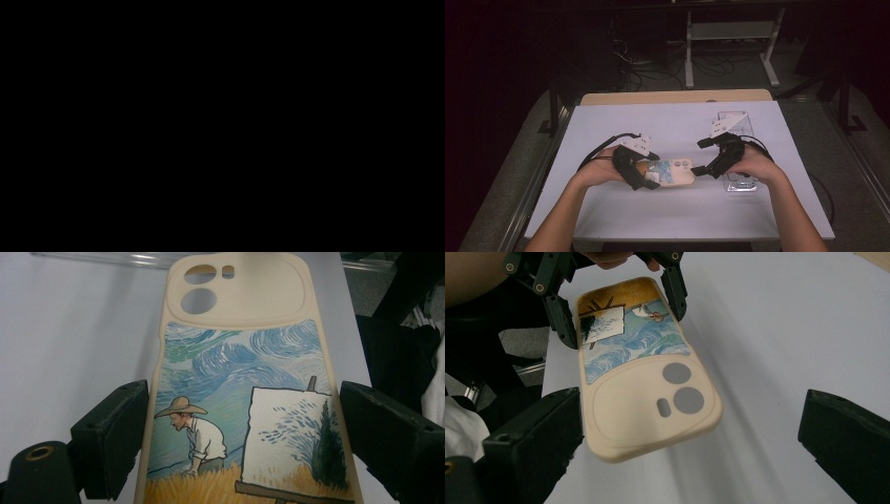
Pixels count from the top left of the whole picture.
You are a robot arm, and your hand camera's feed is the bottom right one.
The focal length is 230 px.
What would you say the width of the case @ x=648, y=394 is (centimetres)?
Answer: Approximately 7.8cm
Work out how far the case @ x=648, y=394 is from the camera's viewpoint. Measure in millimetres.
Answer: Approximately 140mm
